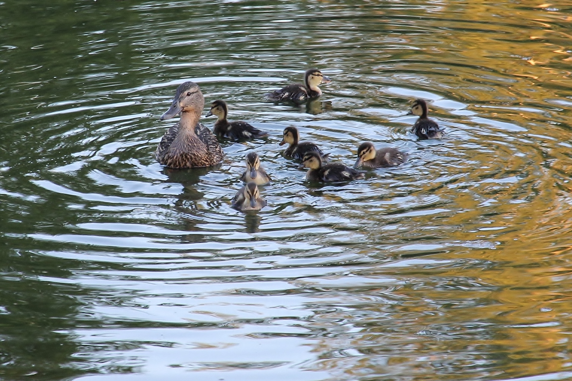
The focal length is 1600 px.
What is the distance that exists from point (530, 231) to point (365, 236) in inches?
41.7

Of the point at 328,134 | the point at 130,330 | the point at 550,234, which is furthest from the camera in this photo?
the point at 328,134

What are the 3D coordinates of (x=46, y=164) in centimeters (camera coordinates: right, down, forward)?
(-200, -22, 1343)

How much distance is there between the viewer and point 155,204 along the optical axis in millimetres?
11961

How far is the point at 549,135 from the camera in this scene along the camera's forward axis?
13711 millimetres

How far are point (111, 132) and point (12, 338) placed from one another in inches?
263

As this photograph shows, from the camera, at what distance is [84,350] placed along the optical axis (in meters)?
8.26

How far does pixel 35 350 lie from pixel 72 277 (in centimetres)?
138

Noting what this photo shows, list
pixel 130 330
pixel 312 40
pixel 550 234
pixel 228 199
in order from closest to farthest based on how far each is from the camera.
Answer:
pixel 130 330
pixel 550 234
pixel 228 199
pixel 312 40

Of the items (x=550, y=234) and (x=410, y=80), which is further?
(x=410, y=80)

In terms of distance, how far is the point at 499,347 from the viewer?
791 centimetres

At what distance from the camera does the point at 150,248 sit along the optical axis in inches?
408

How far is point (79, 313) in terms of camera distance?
352 inches

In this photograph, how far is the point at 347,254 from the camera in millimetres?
9930

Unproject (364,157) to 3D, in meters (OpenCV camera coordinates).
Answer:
(0.64, -0.27, 13.01)

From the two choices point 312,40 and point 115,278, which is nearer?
point 115,278

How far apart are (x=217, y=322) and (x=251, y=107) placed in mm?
8268

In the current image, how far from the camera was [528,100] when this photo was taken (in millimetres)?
15719

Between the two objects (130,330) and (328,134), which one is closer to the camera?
(130,330)

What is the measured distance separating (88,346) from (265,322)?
3.14ft

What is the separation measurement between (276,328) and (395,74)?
989cm

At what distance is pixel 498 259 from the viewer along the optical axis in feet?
31.8

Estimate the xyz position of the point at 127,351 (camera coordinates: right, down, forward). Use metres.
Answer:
(-0.81, 0.82, 8.20)
